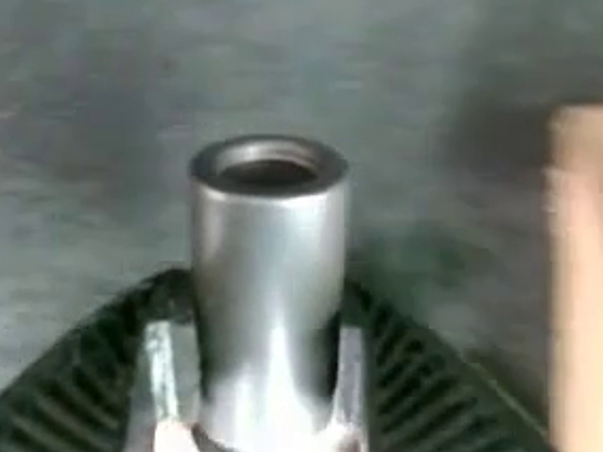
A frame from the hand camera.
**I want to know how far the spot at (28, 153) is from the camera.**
149 millimetres

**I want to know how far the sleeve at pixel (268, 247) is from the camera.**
113 millimetres

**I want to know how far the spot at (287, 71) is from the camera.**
147 millimetres

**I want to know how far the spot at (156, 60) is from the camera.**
144 millimetres

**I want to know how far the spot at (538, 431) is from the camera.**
103 millimetres

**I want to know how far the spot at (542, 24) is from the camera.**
148 millimetres

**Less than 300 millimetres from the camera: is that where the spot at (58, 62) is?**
Yes

